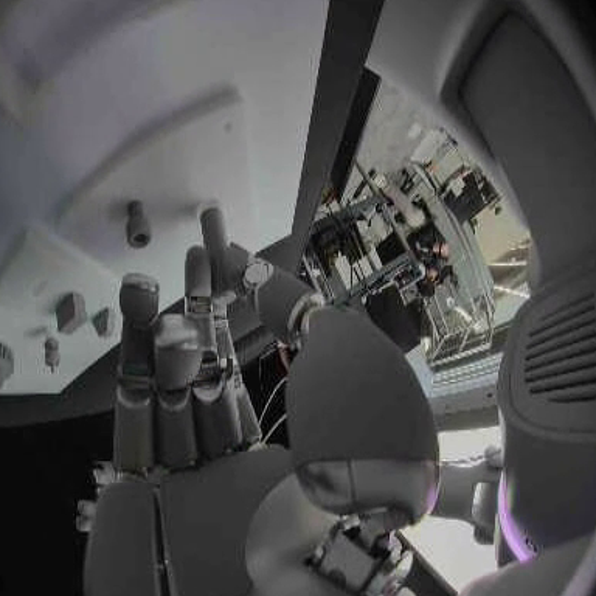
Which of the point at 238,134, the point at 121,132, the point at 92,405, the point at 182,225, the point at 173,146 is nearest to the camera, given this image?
the point at 121,132

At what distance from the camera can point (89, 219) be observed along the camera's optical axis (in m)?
0.075

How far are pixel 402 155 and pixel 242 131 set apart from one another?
7.399 ft

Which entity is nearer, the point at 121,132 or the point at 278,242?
the point at 121,132

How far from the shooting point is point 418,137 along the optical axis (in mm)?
1623

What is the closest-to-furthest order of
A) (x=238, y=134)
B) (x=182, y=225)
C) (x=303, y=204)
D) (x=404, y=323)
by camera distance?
1. (x=238, y=134)
2. (x=182, y=225)
3. (x=303, y=204)
4. (x=404, y=323)

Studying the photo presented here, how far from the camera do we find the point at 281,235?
244mm

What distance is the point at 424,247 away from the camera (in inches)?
88.96

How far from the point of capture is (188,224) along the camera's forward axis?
0.446 feet

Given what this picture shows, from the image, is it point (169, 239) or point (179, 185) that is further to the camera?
point (169, 239)

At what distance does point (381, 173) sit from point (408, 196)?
638 mm

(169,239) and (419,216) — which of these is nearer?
(169,239)

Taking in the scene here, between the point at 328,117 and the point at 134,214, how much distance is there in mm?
143

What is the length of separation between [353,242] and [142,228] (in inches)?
47.98

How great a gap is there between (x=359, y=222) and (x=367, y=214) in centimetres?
6.3

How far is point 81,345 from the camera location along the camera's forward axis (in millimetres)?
143

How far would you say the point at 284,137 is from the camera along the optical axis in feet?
0.426

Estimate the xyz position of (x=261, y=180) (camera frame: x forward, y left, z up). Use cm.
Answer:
(15.2, 2.6, 7.3)

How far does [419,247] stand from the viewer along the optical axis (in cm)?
226.7

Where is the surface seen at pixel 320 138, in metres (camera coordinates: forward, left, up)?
(0.156, -0.021, 0.105)

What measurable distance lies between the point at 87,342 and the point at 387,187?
99.13 inches

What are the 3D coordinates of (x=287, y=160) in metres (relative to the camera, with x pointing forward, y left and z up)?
(0.151, 0.006, 0.085)

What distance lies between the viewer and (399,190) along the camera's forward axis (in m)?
2.096
